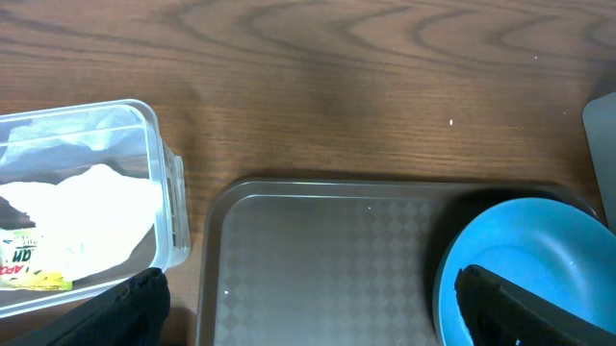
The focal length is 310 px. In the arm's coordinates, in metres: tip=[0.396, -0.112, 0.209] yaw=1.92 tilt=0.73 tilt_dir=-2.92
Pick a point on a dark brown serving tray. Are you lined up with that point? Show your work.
Dark brown serving tray: at (323, 249)
Where the gripper would land if lowered vertically: (283, 267)
Error right in the picture ≈ 0.039 m
Error up in the picture ≈ 0.018 m
Picture right, in the arm's axes = (cos(yaw), sin(yaw)) = (cos(1.92), sin(1.92)) = (-0.342, 0.940)
Picture up, in the arm's axes = (-sin(yaw), cos(yaw)) = (-0.940, -0.342)
Move = error right * picture right + error up * picture up = 0.039 * (-0.342, 0.940) + 0.018 * (-0.940, -0.342) = (-0.030, 0.031) m
Goal = tip + move = (0.396, -0.112) + (-0.030, 0.031) = (0.366, -0.081) m
Length of the move = sqrt((-0.030)^2 + 0.031^2) = 0.043 m
Lined up (within 0.02 m)? 0.043 >= 0.02, so no
